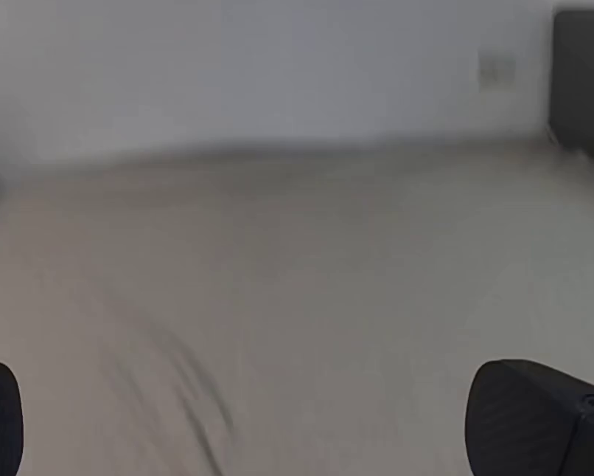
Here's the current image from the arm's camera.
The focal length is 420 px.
[request] If I drew a straight line from point [126, 359] to point [65, 258], how long would it be in meters?
[reply] 0.367 metres
[request] what depth is point [341, 109] at
Answer in meters.
[reply] 1.363 metres
[request] Need the farther of point [446, 388] and point [443, 28] from the camera.
[reply] Point [443, 28]
